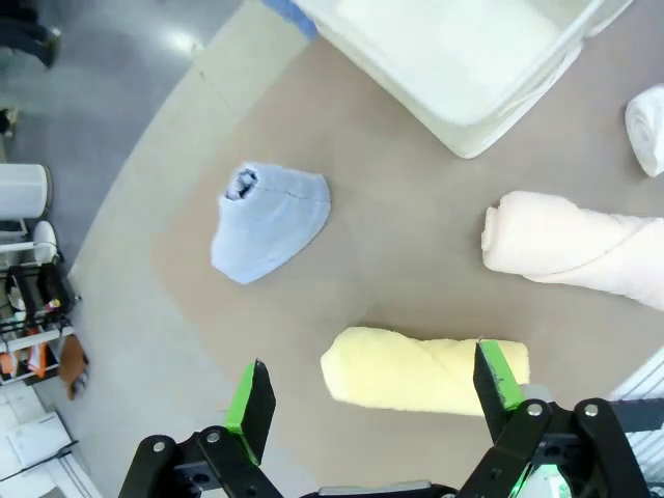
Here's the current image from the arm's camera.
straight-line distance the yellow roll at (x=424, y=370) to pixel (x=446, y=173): 0.22 m
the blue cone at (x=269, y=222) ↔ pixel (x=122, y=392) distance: 2.28 m
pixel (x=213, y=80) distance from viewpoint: 1.51 m
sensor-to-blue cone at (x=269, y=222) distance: 0.34 m
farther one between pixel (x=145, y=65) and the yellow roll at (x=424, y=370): pixel (x=145, y=65)
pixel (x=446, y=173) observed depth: 0.41 m
